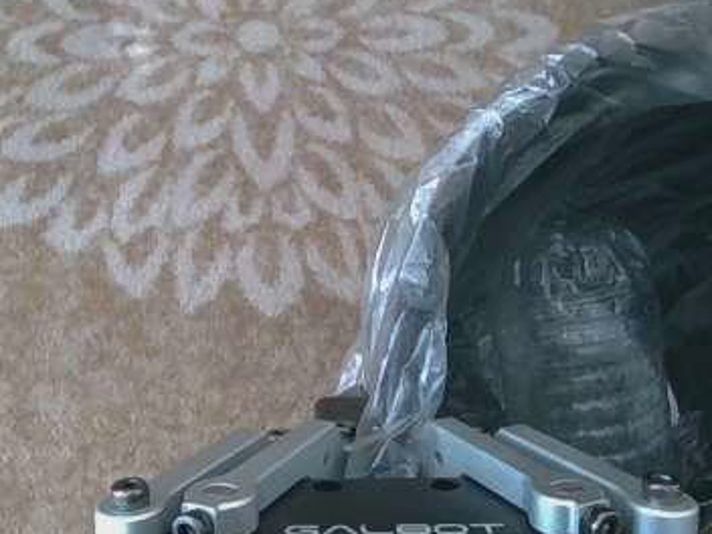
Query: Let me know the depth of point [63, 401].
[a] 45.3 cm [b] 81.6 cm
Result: [a] 45.3 cm
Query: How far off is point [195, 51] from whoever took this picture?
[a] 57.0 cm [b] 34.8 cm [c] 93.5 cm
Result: [a] 57.0 cm
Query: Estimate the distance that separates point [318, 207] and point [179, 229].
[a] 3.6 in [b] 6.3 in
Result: [a] 3.6 in
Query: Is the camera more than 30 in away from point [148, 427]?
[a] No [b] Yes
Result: [a] No
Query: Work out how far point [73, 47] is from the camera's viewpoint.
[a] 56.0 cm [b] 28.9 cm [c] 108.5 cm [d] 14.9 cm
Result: [a] 56.0 cm
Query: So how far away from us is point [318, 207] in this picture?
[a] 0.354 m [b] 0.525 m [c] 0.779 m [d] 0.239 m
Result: [b] 0.525 m
